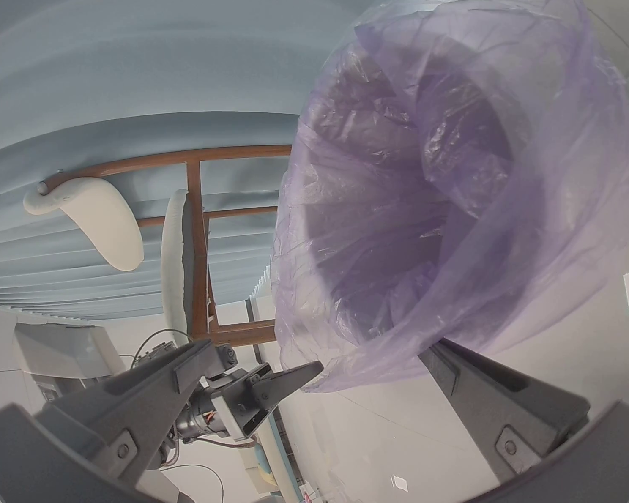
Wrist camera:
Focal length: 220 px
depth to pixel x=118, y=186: 18.2 inches
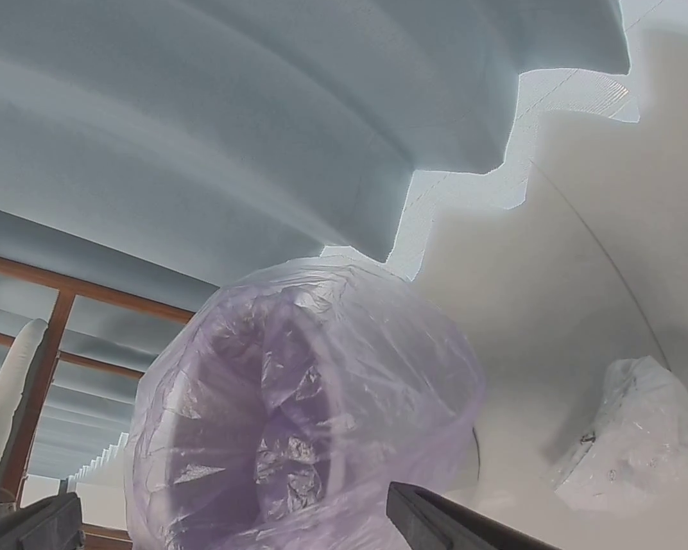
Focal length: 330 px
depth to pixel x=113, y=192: 14.5 inches
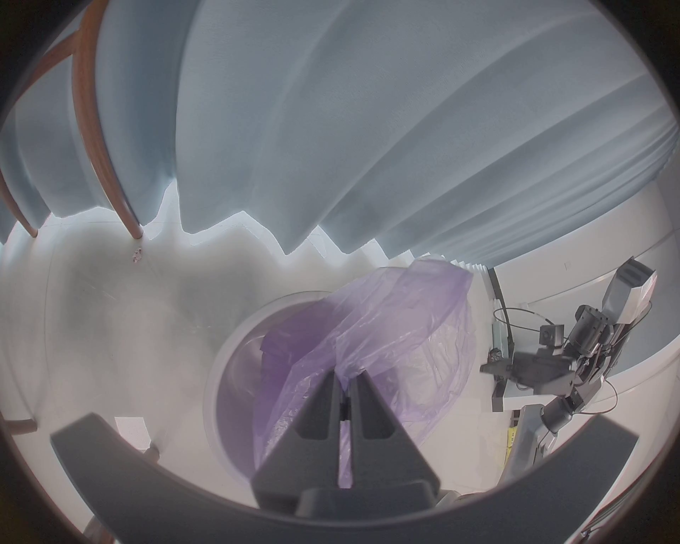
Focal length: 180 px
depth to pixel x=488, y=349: 46.8 inches
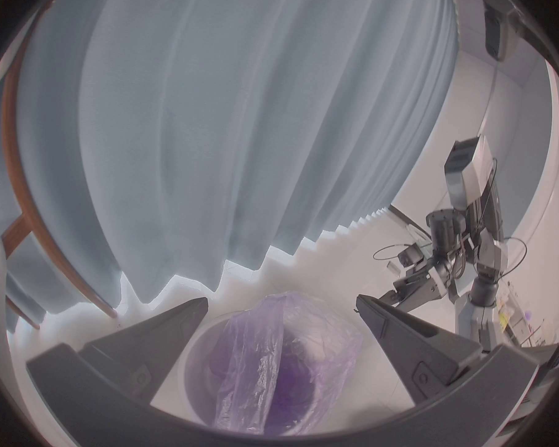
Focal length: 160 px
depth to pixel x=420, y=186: 64.0 inches
